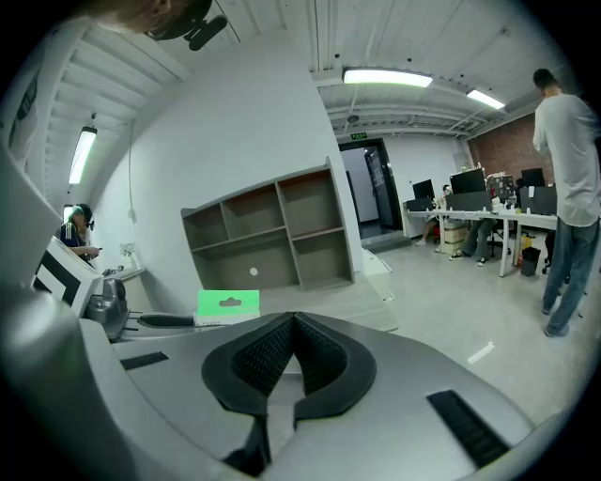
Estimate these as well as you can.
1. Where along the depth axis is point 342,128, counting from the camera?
That's 2.41 meters.
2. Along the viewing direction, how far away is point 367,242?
It's about 3.00 meters away.
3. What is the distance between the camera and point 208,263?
Roughly 0.83 meters from the viewpoint.
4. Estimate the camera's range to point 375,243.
Close to 2.94 meters.
